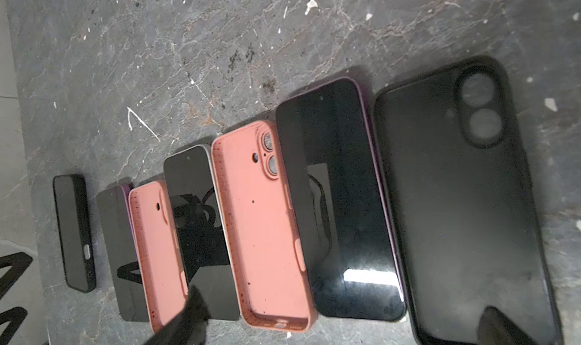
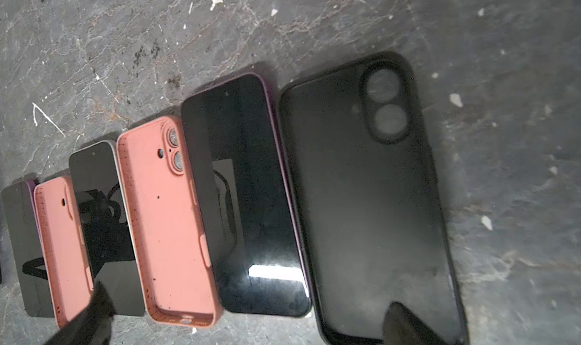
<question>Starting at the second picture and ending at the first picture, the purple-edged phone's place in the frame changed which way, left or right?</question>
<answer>right</answer>
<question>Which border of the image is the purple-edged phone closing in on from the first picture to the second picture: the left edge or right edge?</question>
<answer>left edge</answer>
